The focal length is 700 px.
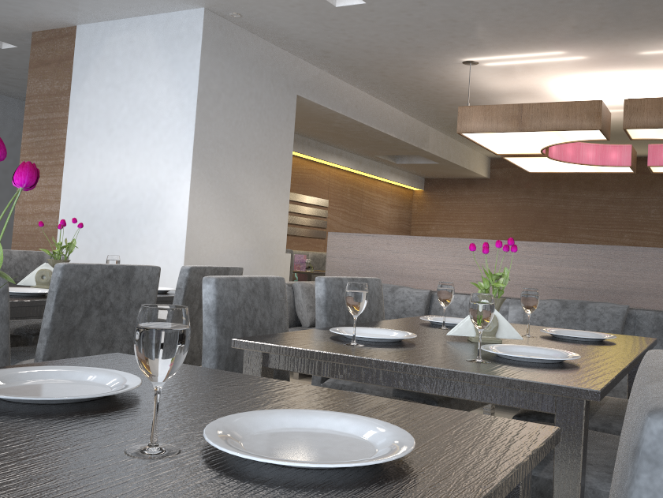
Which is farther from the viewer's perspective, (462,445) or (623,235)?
(623,235)

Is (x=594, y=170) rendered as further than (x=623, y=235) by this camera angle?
No

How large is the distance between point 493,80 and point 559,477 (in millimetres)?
5463

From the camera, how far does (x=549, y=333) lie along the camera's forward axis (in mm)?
2005

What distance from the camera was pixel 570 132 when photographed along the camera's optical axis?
17.7 feet

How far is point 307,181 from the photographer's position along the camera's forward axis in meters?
8.60

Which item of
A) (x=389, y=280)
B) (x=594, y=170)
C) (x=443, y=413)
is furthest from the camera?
(x=594, y=170)

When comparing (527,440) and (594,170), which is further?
(594,170)

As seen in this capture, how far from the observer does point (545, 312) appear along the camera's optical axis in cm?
434

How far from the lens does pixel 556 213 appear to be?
10.3 m

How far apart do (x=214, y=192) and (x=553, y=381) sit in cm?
407

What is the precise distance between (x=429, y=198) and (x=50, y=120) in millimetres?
6911

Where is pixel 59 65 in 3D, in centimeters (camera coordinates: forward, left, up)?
(556, 217, 146)

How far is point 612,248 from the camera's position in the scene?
4.43 metres

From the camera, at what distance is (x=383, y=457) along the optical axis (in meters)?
0.66

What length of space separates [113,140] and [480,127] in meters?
2.87

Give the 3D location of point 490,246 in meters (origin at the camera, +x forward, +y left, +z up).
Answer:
(4.82, -1.11, 0.02)

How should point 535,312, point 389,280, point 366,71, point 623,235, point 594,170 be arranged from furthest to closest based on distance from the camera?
point 623,235 → point 594,170 → point 366,71 → point 389,280 → point 535,312

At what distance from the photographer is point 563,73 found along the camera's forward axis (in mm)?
5809

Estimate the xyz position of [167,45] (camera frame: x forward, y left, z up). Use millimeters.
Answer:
(4996, 1183, 1468)

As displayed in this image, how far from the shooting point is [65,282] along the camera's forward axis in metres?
2.04

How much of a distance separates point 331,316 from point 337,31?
3420 millimetres

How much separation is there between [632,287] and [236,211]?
2.83 m
